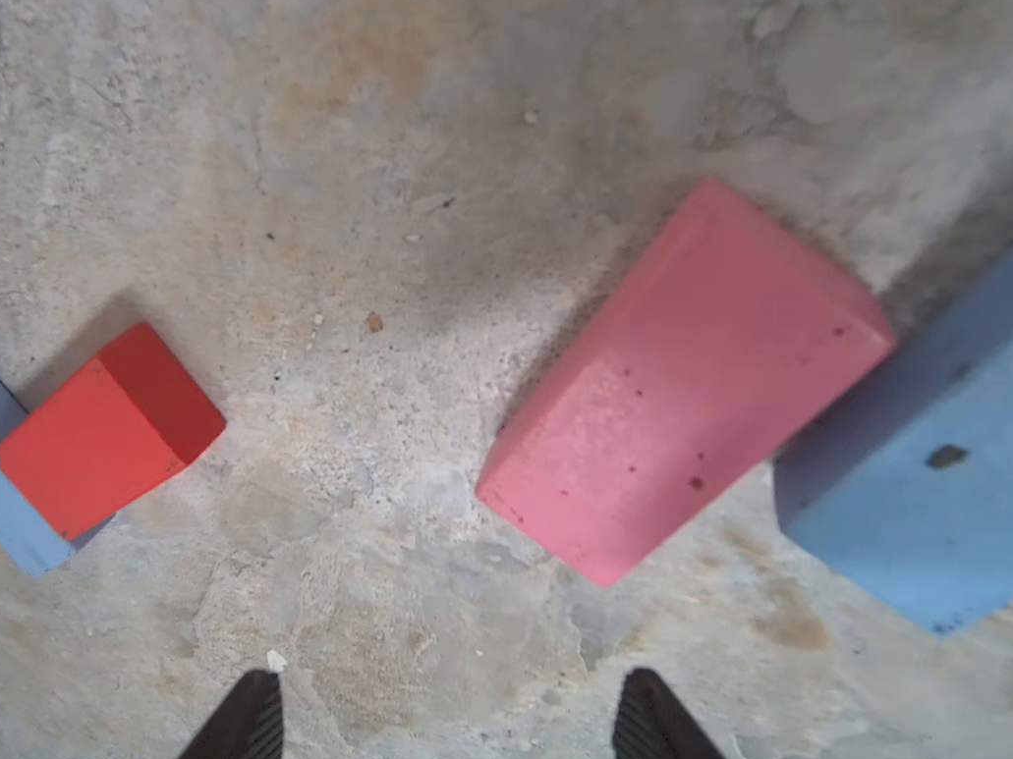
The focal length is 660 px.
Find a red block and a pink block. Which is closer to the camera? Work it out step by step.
Red block: pixel (129, 421), depth ≈ 14.5 cm
Pink block: pixel (738, 331), depth ≈ 8.9 cm
Comparison: 8.9 < 14.5
Closer: pink block
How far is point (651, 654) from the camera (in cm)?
14.2
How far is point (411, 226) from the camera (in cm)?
11.6
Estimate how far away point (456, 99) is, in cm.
10.4
